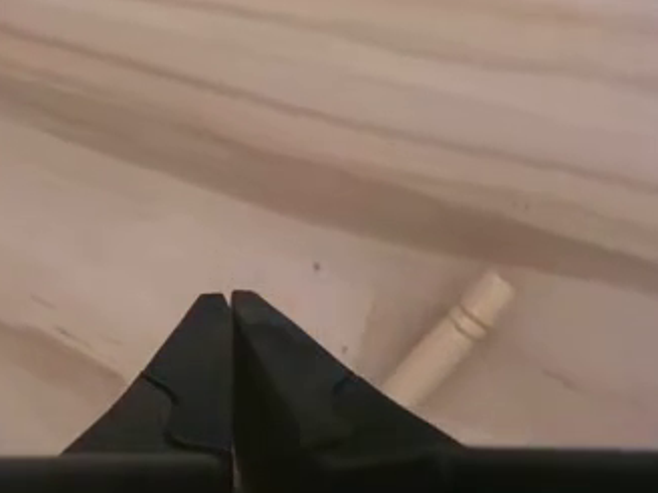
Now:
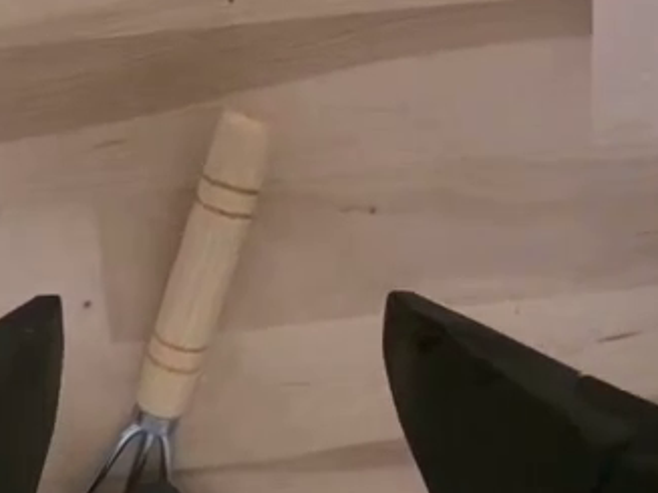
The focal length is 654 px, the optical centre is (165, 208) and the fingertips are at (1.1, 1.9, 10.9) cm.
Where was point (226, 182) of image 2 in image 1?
[473, 314]
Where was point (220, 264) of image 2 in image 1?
[444, 364]
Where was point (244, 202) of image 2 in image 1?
[478, 331]
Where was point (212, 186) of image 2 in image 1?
[462, 313]
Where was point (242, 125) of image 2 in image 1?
[498, 285]
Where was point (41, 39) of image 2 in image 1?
[389, 180]
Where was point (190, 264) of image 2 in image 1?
[425, 354]
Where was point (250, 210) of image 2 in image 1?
[479, 338]
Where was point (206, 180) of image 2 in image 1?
[460, 307]
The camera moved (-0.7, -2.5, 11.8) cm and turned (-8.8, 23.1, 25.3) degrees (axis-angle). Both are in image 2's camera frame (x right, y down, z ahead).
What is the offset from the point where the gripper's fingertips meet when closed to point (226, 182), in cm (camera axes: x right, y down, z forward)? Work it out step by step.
Match in image 1: (473, 314)
Lens distortion: small
Corrected for the turn = (473, 314) rotated by (8.8, -23.1, -25.3) degrees = (189, 136)
Disparity in y = 136 - 182 = -46 px
Pixels from centre = 136 - 208 = -72 px
Depth = (focal length * move down - pixels from centre * move ahead) / disparity = (654 * (-2.5) - (-72) * 11.8) / (-46) = (-1635 - (-849.6)) / (-46) = -785.4 / (-46) = 17.1 cm
Right of the camera = (x - centre x) * depth / focal length = (226 - 165) * 17.1 / 654 = 1.6 cm
Down from the camera = (y - centre y) * depth / focal length = (182 - 208) * 17.1 / 654 = -0.7 cm
From the fingertips = (right, down, depth) - fingertips = (1.6, -0.7, 17.1) - (1.1, 1.9, 10.9) = (0.5, -2.6, 6.2) cm
Is that point where the fingertips would close? no
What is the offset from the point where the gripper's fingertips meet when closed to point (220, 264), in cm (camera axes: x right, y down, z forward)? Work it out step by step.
Match in image 1: (444, 364)
Lens distortion: small
Corrected for the turn = (444, 364) rotated by (8.8, -23.1, -25.3) degrees = (185, 188)
Disparity in y = 188 - 264 = -76 px
Pixels from centre = 188 - 208 = -20 px
Depth = (focal length * move down - pixels from centre * move ahead) / disparity = (654 * (-2.5) - (-20) * 11.8) / (-76) = (-1635 - (-236)) / (-76) = -1399 / (-76) = 18.4 cm
Right of the camera = (x - centre x) * depth / focal length = (220 - 165) * 18.4 / 654 = 1.5 cm
Down from the camera = (y - centre y) * depth / focal length = (264 - 208) * 18.4 / 654 = 1.6 cm
From the fingertips = (right, down, depth) - fingertips = (1.5, 1.6, 18.4) - (1.1, 1.9, 10.9) = (0.4, -0.3, 7.5) cm
Is that point where the fingertips would close? no
